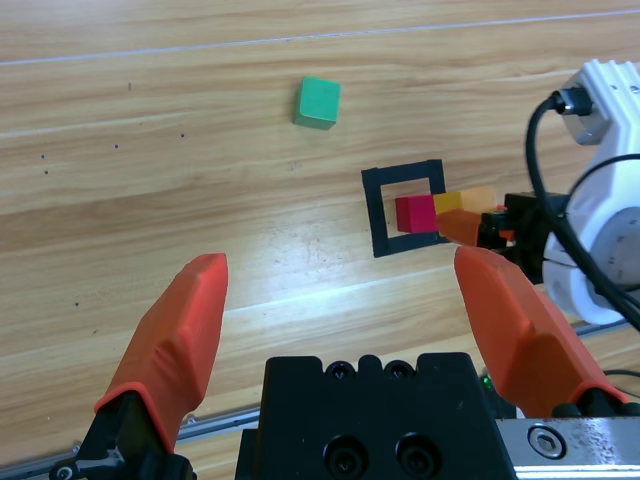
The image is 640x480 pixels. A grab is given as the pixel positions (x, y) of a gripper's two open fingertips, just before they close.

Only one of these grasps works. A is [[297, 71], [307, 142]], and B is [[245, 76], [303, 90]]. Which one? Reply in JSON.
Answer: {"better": "A", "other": "finger_hits_object"}

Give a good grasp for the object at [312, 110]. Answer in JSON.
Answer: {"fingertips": [[285, 101], [341, 113]]}

